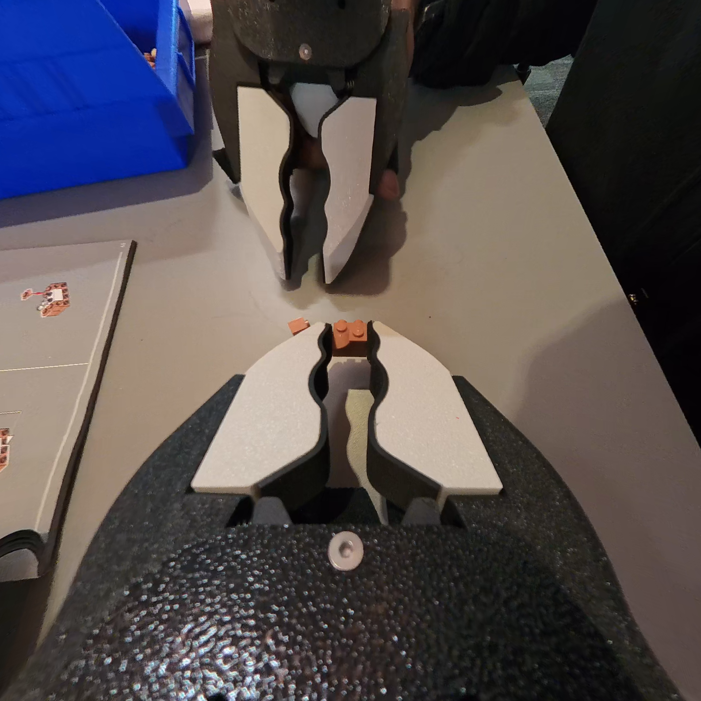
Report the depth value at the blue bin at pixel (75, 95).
7.2 inches
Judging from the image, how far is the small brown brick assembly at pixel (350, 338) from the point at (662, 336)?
7.6 inches
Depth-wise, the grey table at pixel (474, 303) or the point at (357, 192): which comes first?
the point at (357, 192)
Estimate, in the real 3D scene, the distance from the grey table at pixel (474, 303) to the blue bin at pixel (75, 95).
11.0 inches
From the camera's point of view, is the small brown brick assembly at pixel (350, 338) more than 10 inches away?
no
